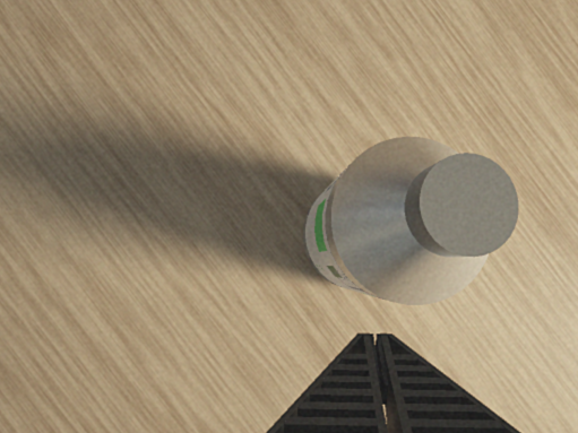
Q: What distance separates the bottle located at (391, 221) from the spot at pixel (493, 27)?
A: Roughly 22 cm in a straight line.
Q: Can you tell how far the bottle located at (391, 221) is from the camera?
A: Roughly 14 cm.
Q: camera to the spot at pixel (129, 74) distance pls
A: The spot at pixel (129, 74) sits about 27 cm away.
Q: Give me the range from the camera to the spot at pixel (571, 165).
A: Maybe 28 cm.
